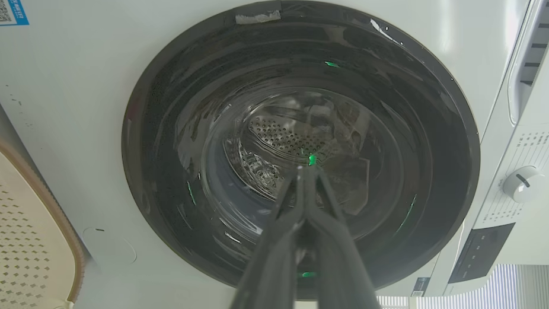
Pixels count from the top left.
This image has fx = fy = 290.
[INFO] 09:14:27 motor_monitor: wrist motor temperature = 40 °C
Pixel (x=305, y=154) and pixel (x=74, y=189): which is further from the camera?
Pixel (x=74, y=189)
Tell me how far into the scene the basket at (x=16, y=236) sits, measured from the camera.
451 millimeters
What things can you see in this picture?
Washing machine, perforated beige basket, gripper fingers
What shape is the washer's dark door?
Round
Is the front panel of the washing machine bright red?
No, the front panel is white.
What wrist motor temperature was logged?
40 °C
